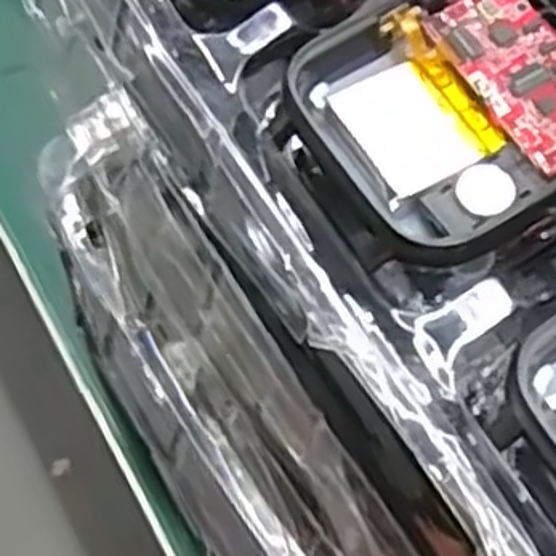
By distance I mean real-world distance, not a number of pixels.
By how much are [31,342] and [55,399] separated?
6.7 centimetres

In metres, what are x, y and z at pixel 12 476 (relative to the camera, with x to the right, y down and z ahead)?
(-0.252, 0.188, 0.982)

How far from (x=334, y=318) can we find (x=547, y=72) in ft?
0.150

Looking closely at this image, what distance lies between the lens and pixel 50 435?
98.5 centimetres

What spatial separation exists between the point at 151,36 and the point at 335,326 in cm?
5.1

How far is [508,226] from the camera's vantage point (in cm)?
12.3

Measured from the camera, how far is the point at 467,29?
13.7 cm

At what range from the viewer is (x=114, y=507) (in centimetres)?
96.4

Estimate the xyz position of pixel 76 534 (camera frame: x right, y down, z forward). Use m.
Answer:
(-0.188, 0.239, 0.967)

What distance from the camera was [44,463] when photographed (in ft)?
3.229

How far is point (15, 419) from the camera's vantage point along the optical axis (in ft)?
3.259

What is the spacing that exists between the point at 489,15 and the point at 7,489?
0.919 m

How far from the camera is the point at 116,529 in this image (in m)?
0.959

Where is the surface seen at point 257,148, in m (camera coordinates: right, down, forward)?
(-0.003, -0.017, 0.130)

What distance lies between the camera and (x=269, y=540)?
164mm

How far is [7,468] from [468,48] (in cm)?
91.9

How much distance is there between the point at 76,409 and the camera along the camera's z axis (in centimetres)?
98.1
